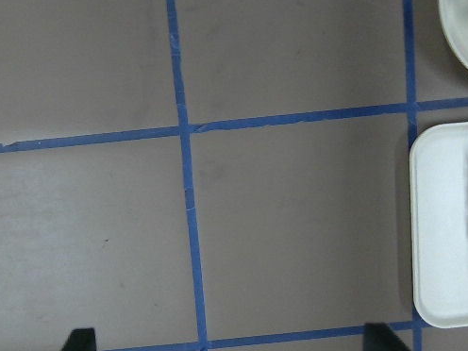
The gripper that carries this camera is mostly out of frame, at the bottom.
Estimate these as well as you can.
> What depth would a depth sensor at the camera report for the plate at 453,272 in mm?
472
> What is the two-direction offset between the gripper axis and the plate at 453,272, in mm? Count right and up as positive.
[+266, -79]
